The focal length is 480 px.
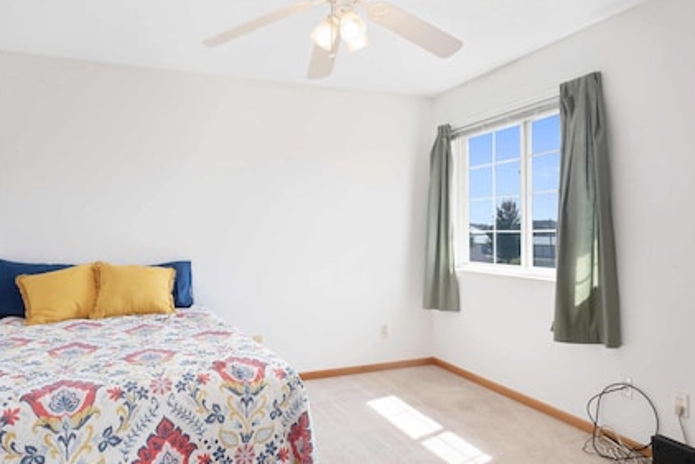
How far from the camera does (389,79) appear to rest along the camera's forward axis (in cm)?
375

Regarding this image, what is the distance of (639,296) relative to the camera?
8.65ft

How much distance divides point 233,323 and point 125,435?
2.00 meters

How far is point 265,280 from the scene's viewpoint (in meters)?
3.70

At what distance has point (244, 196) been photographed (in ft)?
11.9

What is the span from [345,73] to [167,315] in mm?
2128

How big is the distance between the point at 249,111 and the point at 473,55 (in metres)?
1.67

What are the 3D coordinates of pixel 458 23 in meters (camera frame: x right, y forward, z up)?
(0.63, 2.75, 1.19)

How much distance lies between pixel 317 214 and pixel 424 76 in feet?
4.47

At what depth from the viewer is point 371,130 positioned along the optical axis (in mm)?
4093

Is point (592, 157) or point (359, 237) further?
point (359, 237)

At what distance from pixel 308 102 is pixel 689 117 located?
249 cm

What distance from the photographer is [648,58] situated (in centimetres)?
256

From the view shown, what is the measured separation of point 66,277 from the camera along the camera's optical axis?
2814 millimetres

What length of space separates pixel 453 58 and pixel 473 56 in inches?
5.2

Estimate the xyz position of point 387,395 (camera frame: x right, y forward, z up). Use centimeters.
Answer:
(28, 346, -117)

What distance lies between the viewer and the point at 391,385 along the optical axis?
367 centimetres

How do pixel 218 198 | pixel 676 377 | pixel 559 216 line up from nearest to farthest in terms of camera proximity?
pixel 676 377 < pixel 559 216 < pixel 218 198

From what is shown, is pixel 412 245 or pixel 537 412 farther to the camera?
pixel 412 245

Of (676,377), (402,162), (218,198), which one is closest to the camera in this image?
(676,377)

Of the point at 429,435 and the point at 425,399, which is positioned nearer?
the point at 429,435

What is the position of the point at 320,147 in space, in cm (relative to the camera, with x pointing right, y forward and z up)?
(-23, 390, 70)

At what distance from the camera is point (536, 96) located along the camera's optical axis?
3.23 m
